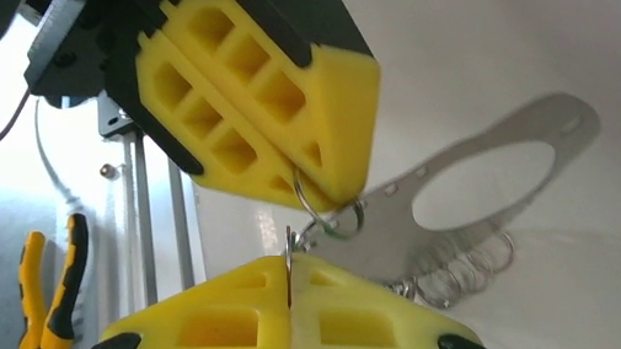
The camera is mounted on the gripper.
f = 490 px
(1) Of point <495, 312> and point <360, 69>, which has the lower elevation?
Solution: point <495, 312>
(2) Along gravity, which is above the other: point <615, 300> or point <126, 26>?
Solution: point <126, 26>
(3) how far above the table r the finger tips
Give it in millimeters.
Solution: 189
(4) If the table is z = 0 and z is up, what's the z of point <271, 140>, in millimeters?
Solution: 183
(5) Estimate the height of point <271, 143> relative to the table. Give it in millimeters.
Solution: 182
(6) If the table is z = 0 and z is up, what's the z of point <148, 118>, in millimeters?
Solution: 189
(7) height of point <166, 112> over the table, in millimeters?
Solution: 190
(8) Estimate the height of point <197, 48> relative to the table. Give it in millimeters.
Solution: 200
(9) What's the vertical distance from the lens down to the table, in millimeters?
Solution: 280
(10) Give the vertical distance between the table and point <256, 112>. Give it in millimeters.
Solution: 189
